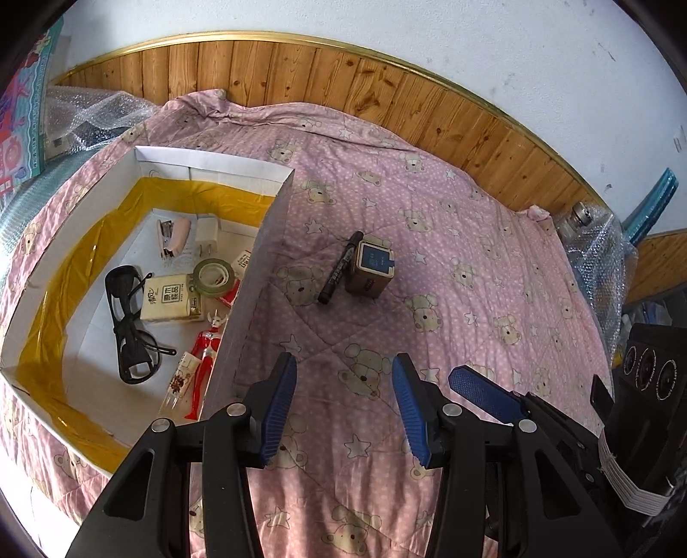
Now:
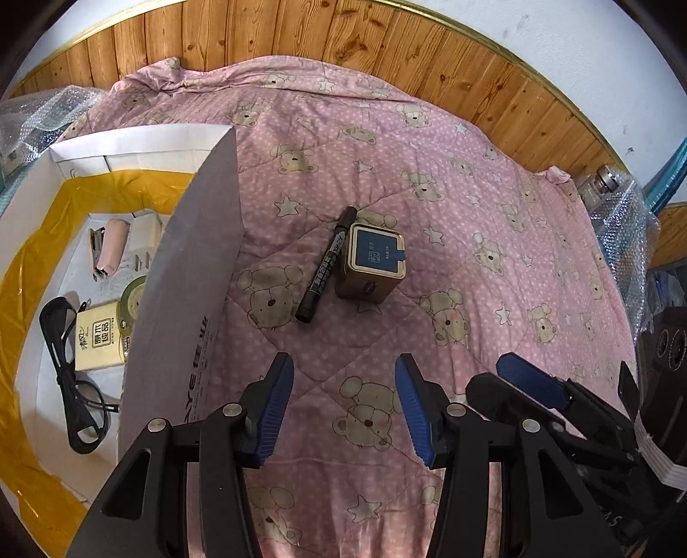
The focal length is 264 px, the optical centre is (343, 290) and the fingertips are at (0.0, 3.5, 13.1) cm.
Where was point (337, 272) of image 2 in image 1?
[347, 274]
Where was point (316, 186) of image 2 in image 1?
[334, 214]
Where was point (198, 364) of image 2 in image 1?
[244, 326]
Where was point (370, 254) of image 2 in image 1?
[371, 260]
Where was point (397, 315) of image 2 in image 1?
[388, 307]
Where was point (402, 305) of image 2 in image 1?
[392, 301]
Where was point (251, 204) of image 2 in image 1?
[287, 222]
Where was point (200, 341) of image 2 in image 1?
[248, 311]
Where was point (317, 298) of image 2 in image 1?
[333, 289]
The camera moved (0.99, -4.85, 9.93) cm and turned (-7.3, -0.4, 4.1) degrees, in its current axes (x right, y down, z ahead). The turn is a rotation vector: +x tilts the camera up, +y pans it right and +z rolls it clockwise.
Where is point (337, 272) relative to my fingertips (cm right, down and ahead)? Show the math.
Same point in image 1: (347, 274)
Lens distortion: small
Without the rotation = (347, 274) rotated by (7.3, 0.4, -4.1) degrees = (347, 239)
Parallax in y = 239 − 272 = -33 px
Pixels from centre = 239 − 290 = -51 px
Depth = (focal length × move down − pixels from centre × move ahead) ÷ parallax = (264 × (-4.85) − (-51) × 9.93) ÷ (-33) = (-1280.4 − (-506.43)) ÷ (-33) = -773.97 ÷ (-33) = 23.5 cm
Right of the camera = (x − centre x) × depth ÷ focal length = (337 − 343) × 23.5 ÷ 264 = -0.5 cm
Down from the camera = (y − centre y) × depth ÷ focal length = (272 − 290) × 23.5 ÷ 264 = -1.6 cm
From the fingertips = (right, down, depth) − fingertips = (-0.5, -1.6, 23.5) − (0.0, 3.5, 13.1) = (-0.5, -5.1, 10.4) cm
Between the fingers? no
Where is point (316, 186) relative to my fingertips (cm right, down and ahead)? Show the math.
Same point in image 1: (334, 214)
Lens distortion: too large to triangulate
Depth by eye ≈ 28.3 cm
Right of the camera ≈ -3.1 cm
Down from the camera ≈ -11.9 cm
From the fingertips = (right, down, depth) − fingertips = (-3.1, -11.9, 28.3) − (0.0, 3.5, 13.1) = (-3.1, -15.4, 15.2) cm
Between the fingers? no
